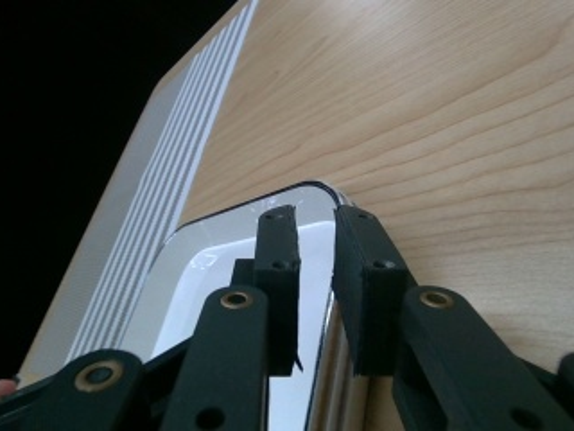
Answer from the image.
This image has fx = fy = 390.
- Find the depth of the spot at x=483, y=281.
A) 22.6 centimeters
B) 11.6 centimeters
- B) 11.6 centimeters
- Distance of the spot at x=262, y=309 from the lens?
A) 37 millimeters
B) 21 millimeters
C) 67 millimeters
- C) 67 millimeters
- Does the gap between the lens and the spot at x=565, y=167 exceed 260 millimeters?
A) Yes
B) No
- B) No
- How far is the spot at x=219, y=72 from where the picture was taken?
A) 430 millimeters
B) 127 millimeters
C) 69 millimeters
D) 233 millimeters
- A) 430 millimeters
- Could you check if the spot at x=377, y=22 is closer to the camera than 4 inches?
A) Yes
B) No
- B) No
